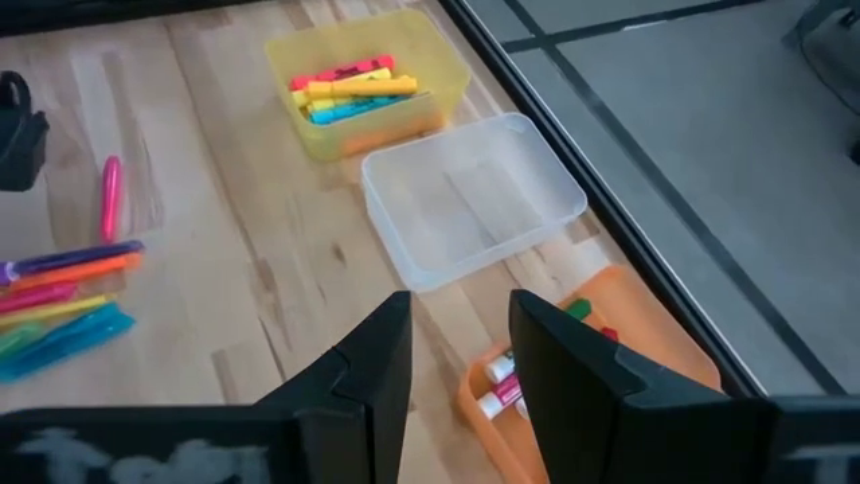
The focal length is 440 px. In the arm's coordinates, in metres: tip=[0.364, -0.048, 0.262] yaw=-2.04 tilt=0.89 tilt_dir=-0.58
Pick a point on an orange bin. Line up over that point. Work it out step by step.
Orange bin: pixel (652, 321)
Going straight down, the gripper lands at: (398, 434)
Gap right in the picture ~ 0.221 m
Gap up in the picture ~ 0.092 m
Picture right, in the arm's axes = (cos(yaw), sin(yaw)) = (cos(-2.04), sin(-2.04)) = (-0.452, -0.892)
Picture up, in the arm's axes = (-sin(yaw), cos(yaw)) = (0.892, -0.452)
Move = gap right * picture right + gap up * picture up = 0.221 * (-0.452, -0.892) + 0.092 * (0.892, -0.452) = (-0.018, -0.239) m
New position = tip + move = (0.364, -0.048) + (-0.018, -0.239) = (0.346, -0.287) m
Distance to move = sqrt((-0.018)**2 + (-0.239)**2) = 0.240 m
Lined up already (within 0.02 m)? 0.240 >= 0.02, so no
